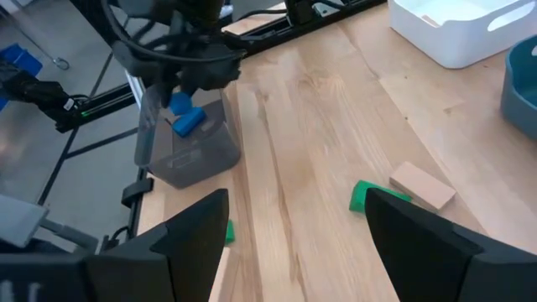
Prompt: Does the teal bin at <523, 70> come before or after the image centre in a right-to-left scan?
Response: before

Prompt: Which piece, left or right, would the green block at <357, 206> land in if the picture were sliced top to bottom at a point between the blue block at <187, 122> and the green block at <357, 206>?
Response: right

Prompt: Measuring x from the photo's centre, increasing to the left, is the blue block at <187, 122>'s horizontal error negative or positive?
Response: positive

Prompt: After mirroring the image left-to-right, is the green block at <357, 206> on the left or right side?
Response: left

